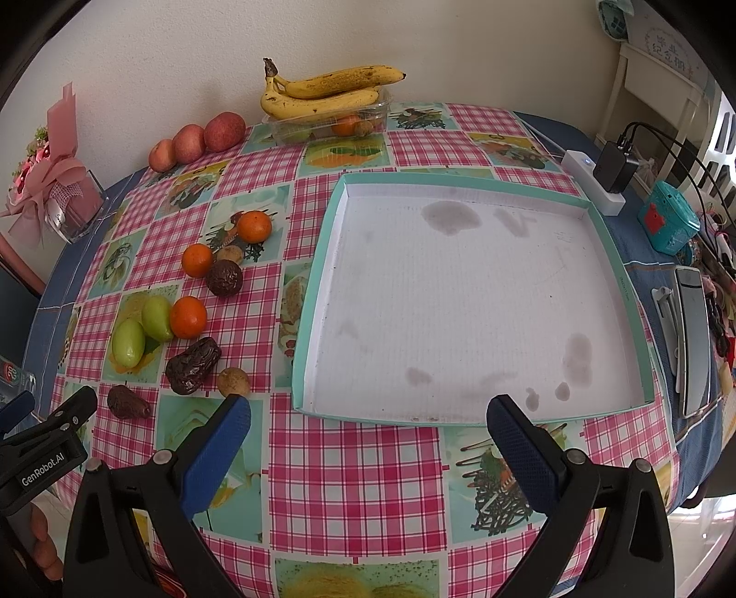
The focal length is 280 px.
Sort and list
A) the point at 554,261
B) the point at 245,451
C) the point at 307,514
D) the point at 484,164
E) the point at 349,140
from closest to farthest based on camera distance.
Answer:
the point at 307,514
the point at 245,451
the point at 554,261
the point at 484,164
the point at 349,140

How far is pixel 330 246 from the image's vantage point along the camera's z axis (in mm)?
244

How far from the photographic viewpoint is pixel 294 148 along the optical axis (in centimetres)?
35.8

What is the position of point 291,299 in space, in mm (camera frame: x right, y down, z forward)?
(-64, -15, 237)

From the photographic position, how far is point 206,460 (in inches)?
2.62

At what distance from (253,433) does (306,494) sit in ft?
0.197

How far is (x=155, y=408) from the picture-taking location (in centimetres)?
19.7

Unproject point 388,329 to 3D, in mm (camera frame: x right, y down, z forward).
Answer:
(17, 10, 212)

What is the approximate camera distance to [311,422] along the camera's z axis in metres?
0.189

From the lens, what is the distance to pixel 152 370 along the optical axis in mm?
216

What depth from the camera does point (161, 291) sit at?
0.848 ft

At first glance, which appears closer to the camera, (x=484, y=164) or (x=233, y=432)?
(x=233, y=432)

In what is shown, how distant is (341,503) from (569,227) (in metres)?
0.343

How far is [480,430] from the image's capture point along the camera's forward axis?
0.175 m

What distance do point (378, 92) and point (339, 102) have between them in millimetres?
69

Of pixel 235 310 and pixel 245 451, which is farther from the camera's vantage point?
pixel 235 310

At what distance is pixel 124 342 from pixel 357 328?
0.749ft

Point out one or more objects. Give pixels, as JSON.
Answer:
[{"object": "power strip", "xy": [594, 182]}]
